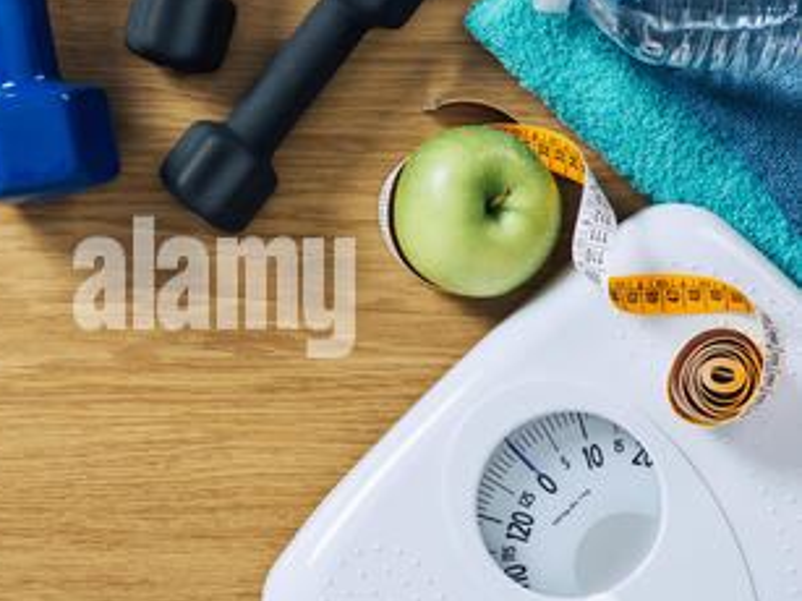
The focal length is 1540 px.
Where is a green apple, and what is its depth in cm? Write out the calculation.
Location: (476, 212)
Edges: (424, 145), (529, 278)
Size in pixels = √((529 - 424)² + (278 - 145)²) = 169 px
Real size ≈ 8.0 cm
Distance = focal length × real size / size in pixels = 1540 × 8.0 / 169 = 72.9 cm
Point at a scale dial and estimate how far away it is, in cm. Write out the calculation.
Location: (568, 505)
Edges: (500, 568), (638, 442)
Size in pixels = √((638 - 500)² + (568 - 442)²) = 187 px
Real size ≈ 8.9 cm
Distance = focal length × real size / size in pixels = 1540 × 8.9 / 187 = 73.3 cm
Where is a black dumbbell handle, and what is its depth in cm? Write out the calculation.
Location: (296, 77)
Edges: (246, 142), (348, 9)
Size in pixels = √((348 - 246)² + (142 - 9)²) = 168 px
Real size ≈ 8.1 cm
Distance = focal length × real size / size in pixels = 1540 × 8.1 / 168 = 74.2 cm
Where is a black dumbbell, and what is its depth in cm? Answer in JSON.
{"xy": [299, 71], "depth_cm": 74.2}
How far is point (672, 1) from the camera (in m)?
0.727
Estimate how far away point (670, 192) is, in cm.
75.0
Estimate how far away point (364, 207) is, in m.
0.774
